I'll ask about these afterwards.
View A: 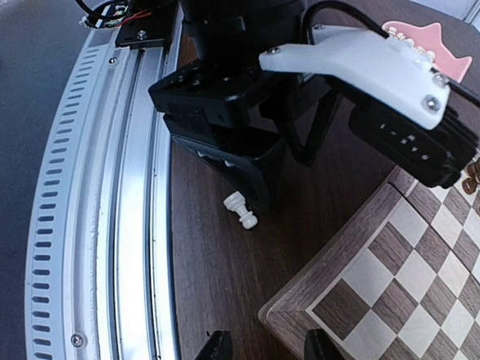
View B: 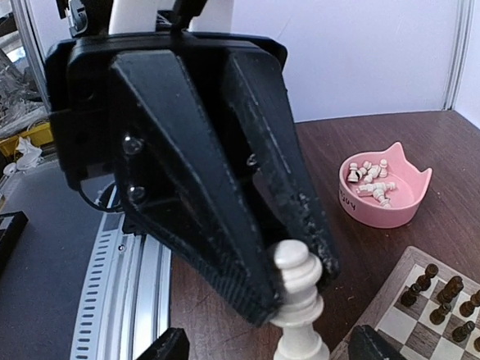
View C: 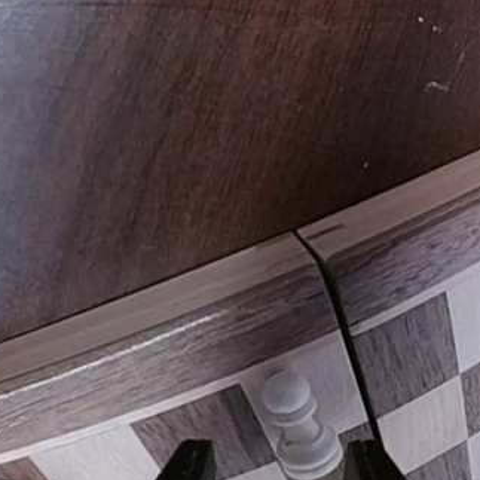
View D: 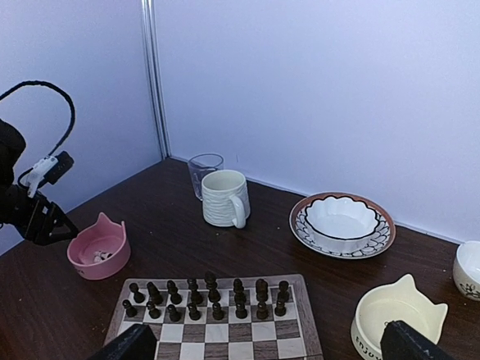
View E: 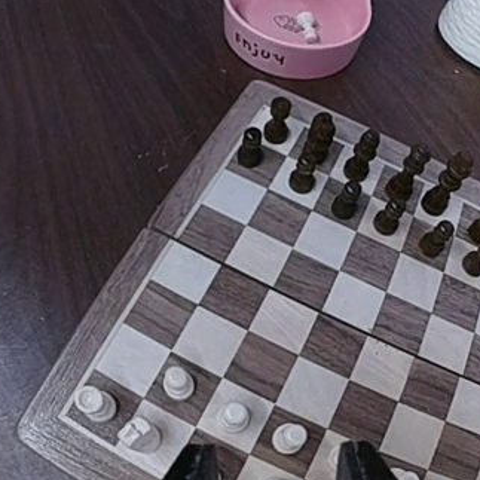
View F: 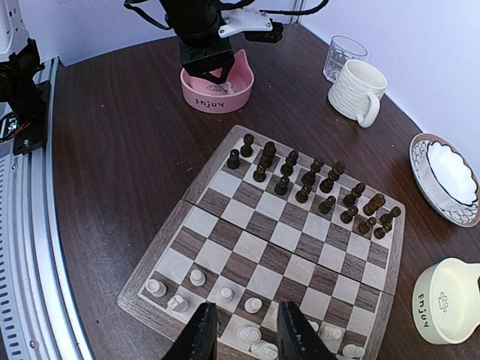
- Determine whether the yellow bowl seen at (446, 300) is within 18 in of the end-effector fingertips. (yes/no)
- Yes.
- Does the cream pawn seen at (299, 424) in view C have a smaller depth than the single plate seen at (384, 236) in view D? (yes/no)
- Yes.
